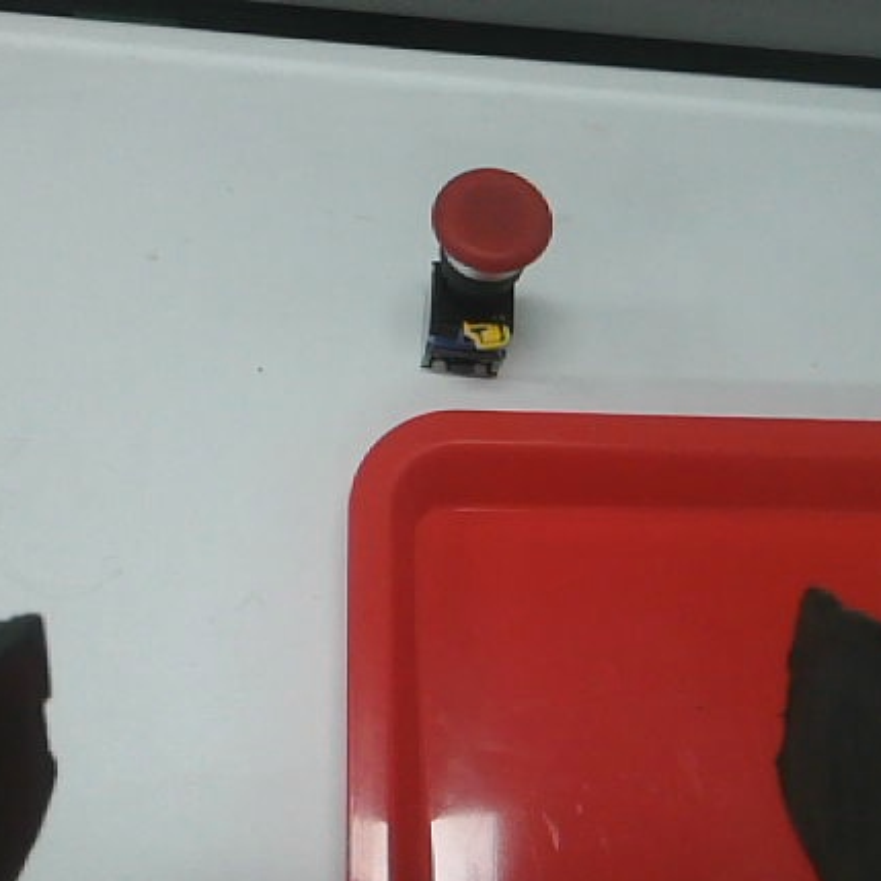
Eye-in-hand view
Q: To pick up the red button at (489, 216), how wide is it across in inches? Number only.
A: 1.5
